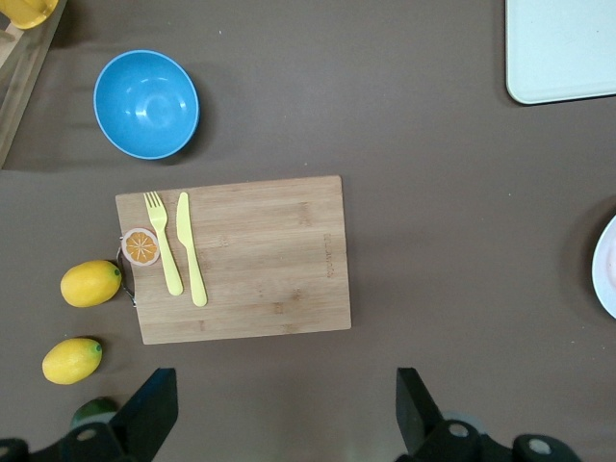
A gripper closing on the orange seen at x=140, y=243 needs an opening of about 0.06 metres.
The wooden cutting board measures 0.33 metres across.
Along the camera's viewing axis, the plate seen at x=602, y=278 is 0.56 metres out.
